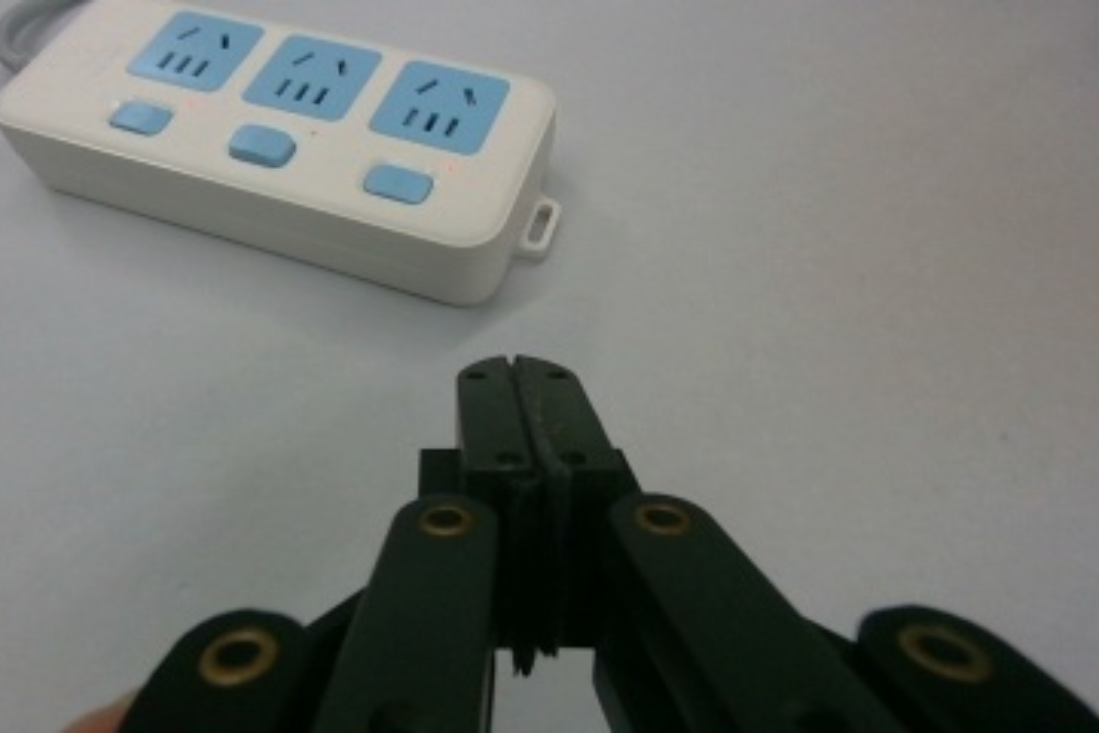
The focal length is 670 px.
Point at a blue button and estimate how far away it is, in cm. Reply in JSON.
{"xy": [392, 181], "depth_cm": 18.2}
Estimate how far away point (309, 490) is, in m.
0.173
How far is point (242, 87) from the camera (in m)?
0.202
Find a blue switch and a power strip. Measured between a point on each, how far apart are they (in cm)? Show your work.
Blue switch: pixel (141, 117), depth ≈ 19.7 cm
Power strip: pixel (322, 145), depth ≈ 18.9 cm
Offset in the image plane ≈ 5.7 cm
Depth offset = 19.7 - 18.9 = 0.8 cm
Distance = √(offset in the image plane² + depth offset²) = √(5.7² + 0.8²) = 5.8 cm
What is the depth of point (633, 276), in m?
0.205
